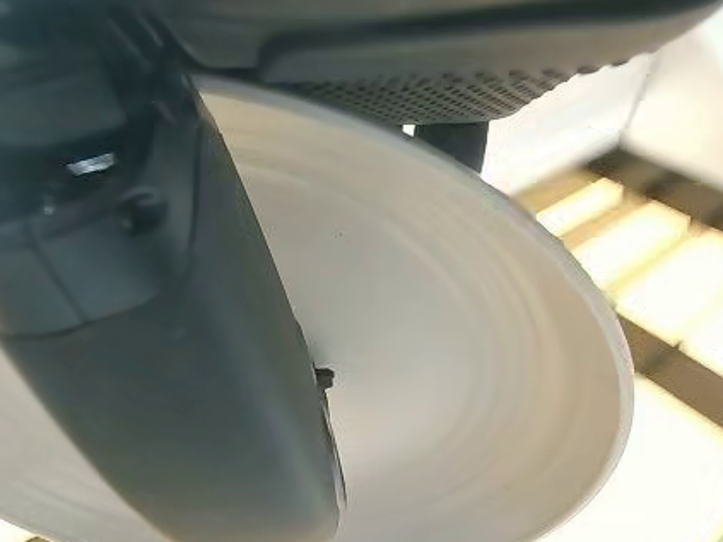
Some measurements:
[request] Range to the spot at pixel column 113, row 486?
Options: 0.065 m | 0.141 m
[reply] 0.065 m
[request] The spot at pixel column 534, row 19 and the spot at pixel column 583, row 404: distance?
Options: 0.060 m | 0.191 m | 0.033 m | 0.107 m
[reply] 0.107 m
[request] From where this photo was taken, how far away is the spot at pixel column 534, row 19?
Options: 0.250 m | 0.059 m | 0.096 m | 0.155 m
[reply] 0.059 m
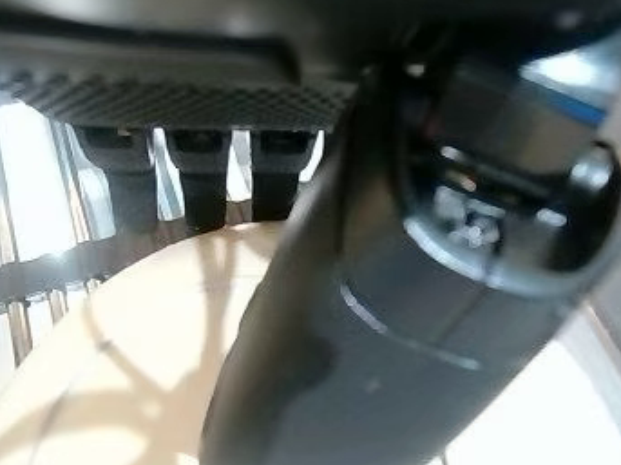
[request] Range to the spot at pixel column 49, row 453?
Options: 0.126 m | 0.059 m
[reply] 0.126 m
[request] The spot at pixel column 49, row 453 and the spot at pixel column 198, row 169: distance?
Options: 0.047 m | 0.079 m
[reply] 0.079 m
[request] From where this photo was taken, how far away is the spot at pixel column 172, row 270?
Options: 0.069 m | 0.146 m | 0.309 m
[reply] 0.146 m
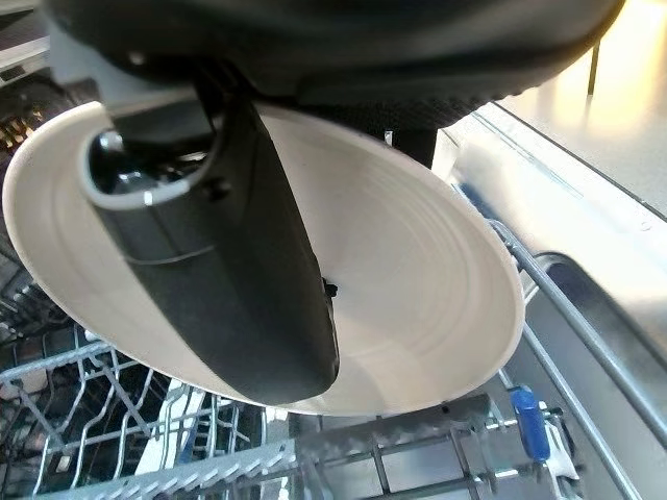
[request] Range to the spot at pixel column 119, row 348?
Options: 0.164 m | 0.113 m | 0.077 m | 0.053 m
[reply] 0.164 m
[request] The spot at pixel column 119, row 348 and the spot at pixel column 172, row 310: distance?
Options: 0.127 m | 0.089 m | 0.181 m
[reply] 0.127 m
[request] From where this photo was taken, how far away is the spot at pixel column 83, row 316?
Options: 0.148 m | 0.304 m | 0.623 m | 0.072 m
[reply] 0.148 m
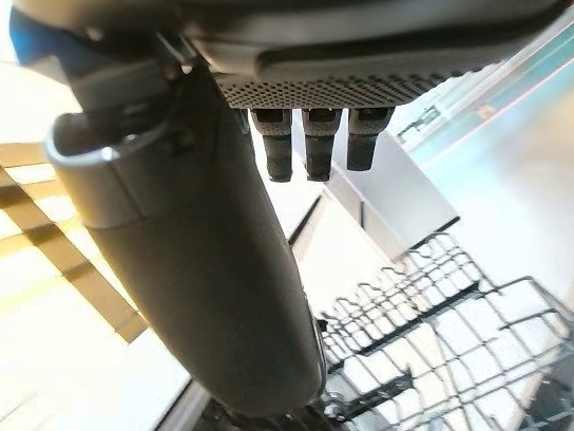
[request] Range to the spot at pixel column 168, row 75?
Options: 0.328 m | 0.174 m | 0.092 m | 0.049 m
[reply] 0.049 m
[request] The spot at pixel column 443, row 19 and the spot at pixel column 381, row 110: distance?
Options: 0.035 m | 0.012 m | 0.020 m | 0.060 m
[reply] 0.060 m
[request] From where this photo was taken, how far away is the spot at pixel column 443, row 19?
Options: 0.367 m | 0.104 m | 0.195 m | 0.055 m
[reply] 0.055 m
